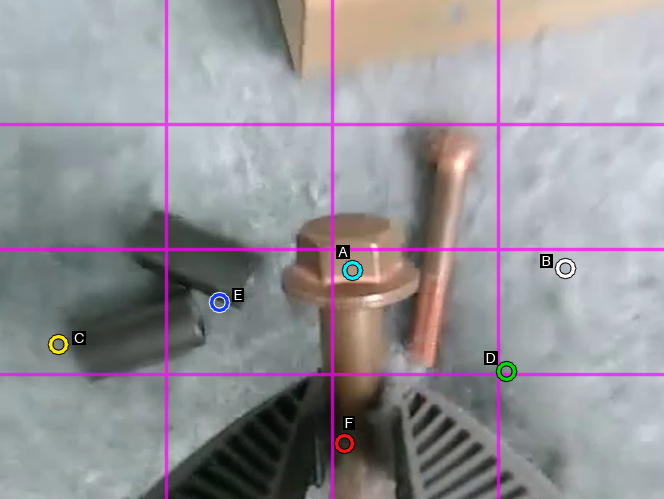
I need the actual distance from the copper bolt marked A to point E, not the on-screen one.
10.8 cm
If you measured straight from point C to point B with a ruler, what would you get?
15.9 cm
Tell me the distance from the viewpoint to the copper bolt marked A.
11.2 cm
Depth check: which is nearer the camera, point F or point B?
point F
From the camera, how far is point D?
21.9 cm
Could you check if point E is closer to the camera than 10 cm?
no
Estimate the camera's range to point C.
20.7 cm
